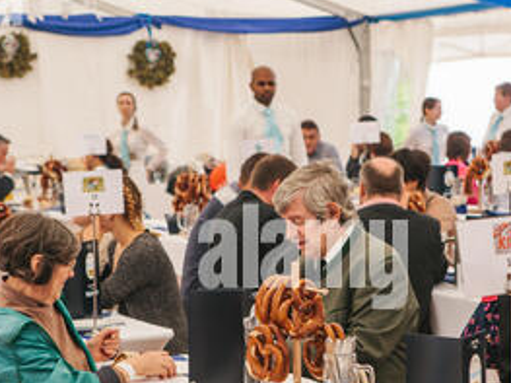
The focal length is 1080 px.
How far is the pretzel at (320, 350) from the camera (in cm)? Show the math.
Endpoints: (334, 322), (304, 375)
Real size ≈ 14.5 cm
Apparent size = √((334 - 304)² + (375 - 322)²) = 61 px
Distance from the camera = focal length · real size / apparent size = 1080 · 14.5 / 61 = 256.7 cm
